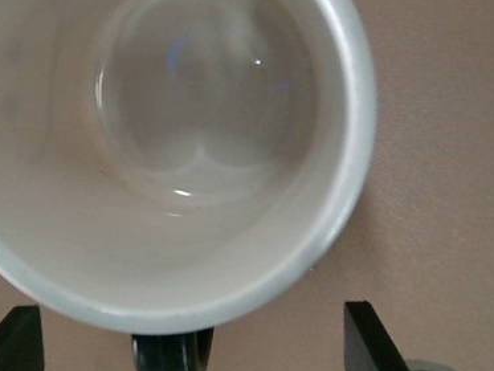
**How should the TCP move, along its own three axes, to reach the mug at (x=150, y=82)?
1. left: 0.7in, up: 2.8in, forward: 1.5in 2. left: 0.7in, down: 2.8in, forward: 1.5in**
1

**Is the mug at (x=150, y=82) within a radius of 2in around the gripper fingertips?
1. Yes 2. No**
2

